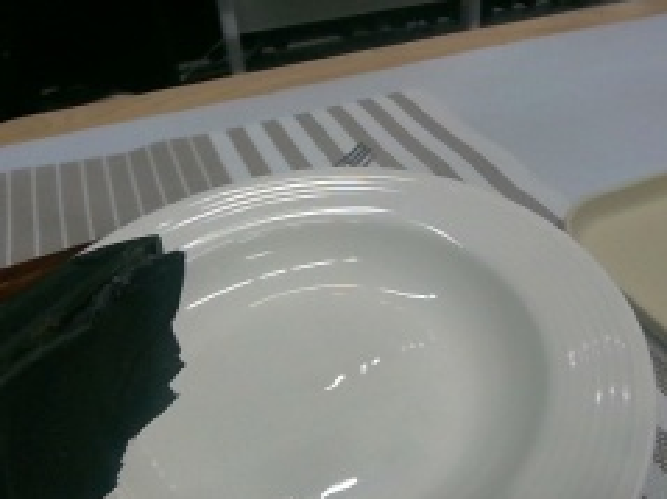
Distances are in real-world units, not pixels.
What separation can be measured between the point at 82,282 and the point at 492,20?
242.1cm

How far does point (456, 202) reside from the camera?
0.252m

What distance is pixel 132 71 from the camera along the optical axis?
65.31 inches

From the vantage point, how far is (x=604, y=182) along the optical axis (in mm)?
311

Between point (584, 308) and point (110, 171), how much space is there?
27.6 centimetres

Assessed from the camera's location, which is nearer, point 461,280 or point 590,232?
point 461,280

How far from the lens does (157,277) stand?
8.6 cm

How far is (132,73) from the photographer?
1664 mm

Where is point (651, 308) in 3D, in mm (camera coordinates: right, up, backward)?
(128, -24, -230)

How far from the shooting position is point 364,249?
25.6cm

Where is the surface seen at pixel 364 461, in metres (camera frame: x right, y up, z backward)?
(0.010, -0.067, -0.193)

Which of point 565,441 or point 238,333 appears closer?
point 565,441

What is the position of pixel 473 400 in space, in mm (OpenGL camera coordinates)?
(48, -52, -204)

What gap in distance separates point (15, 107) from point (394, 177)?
1524mm

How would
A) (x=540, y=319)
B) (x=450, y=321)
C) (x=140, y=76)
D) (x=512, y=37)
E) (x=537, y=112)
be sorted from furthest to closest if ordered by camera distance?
(x=140, y=76) > (x=512, y=37) > (x=537, y=112) > (x=450, y=321) > (x=540, y=319)

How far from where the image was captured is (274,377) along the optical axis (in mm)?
222

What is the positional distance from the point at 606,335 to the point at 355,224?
0.371 ft

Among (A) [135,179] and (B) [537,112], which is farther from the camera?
(B) [537,112]

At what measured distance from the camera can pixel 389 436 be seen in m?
0.199

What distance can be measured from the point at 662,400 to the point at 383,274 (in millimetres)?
116

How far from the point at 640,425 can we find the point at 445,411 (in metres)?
0.065

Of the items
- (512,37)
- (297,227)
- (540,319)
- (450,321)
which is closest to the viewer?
(540,319)

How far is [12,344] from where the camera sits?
0.065 meters
